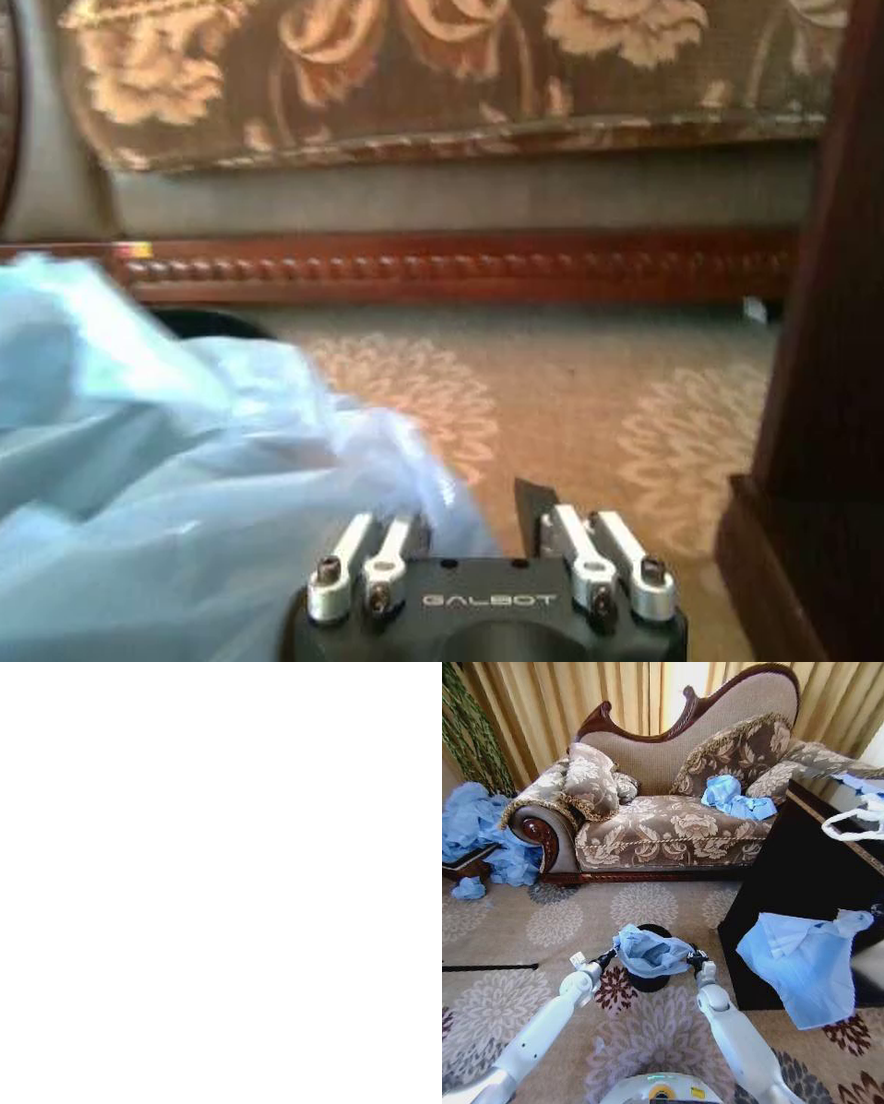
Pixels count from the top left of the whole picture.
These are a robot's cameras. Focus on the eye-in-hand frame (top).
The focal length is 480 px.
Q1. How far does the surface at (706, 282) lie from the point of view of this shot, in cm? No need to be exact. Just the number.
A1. 72

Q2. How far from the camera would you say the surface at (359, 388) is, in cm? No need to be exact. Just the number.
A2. 74

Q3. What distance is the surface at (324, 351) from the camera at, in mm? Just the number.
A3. 830

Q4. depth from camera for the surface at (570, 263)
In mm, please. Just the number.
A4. 734

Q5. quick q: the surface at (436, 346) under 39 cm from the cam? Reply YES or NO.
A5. NO

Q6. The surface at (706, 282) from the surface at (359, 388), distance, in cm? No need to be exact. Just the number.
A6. 54

